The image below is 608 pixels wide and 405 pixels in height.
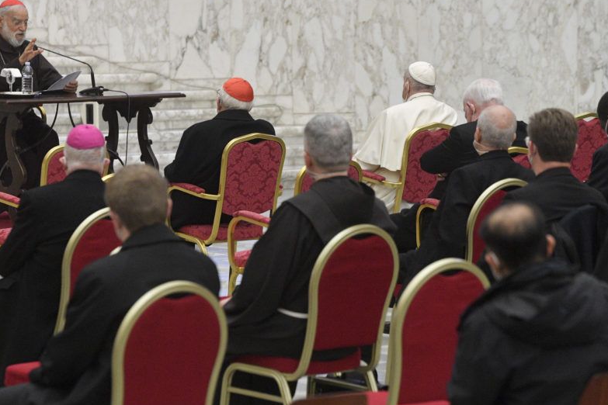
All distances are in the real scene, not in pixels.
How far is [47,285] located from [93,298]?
226 cm

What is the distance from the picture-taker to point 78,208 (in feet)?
24.9

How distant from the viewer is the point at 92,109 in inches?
722

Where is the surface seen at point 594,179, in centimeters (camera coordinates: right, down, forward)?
(115, -9, 925)

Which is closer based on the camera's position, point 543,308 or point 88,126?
point 543,308

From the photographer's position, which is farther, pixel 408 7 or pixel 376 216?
pixel 408 7

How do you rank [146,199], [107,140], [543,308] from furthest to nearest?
[107,140] → [146,199] → [543,308]

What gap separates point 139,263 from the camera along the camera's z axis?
220 inches

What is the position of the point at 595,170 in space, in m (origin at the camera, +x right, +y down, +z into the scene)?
(1.15, -0.13, 9.25)

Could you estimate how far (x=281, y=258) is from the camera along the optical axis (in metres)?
6.94

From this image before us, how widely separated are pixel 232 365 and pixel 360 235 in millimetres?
585

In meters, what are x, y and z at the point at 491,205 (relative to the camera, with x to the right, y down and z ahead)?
(0.67, 0.01, 8.39)

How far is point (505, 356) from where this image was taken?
4.65 meters

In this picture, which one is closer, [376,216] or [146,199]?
[146,199]

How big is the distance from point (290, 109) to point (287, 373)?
601 inches

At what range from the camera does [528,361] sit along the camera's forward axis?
15.3ft

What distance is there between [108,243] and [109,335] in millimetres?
1944

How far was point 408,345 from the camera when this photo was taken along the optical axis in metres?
5.82

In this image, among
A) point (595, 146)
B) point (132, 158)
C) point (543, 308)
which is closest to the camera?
point (543, 308)

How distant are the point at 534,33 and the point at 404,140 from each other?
29.9 feet

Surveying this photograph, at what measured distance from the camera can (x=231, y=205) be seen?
452 inches

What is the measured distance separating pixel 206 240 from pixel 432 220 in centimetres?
278

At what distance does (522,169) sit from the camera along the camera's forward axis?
29.2 feet
